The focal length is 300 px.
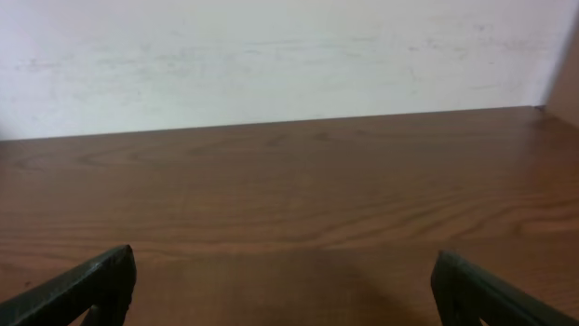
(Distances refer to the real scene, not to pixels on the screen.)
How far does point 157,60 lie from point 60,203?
11.38 inches

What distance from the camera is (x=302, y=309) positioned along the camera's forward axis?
26.4cm

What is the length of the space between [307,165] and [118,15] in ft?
1.345

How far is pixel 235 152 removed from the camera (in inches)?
20.36

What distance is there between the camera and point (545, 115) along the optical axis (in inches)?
23.57

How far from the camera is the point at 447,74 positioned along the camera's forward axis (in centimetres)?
59.5

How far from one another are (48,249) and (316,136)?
0.420 metres

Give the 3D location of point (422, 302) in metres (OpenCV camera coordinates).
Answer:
(0.116, 0.122, 0.265)

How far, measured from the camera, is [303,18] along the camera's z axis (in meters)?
0.522

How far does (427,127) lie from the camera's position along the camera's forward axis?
0.575 metres

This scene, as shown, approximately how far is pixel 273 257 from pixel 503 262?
0.747 ft

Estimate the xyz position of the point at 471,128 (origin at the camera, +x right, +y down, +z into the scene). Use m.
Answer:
(0.337, -0.065, 0.562)

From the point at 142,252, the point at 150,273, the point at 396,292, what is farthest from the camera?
the point at 142,252

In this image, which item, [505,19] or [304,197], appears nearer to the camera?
[304,197]

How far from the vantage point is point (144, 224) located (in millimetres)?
367

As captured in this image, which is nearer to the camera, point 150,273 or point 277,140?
point 150,273

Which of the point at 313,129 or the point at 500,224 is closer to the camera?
the point at 500,224

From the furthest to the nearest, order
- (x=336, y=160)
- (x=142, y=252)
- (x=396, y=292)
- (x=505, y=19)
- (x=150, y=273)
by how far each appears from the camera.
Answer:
(x=505, y=19)
(x=336, y=160)
(x=142, y=252)
(x=150, y=273)
(x=396, y=292)

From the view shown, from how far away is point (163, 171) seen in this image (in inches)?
18.56

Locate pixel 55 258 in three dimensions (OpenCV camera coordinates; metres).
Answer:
(-0.257, 0.105, 0.324)

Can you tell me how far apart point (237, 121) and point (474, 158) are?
0.425 m

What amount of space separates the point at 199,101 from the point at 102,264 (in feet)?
1.788

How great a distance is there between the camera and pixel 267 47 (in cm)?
54.2
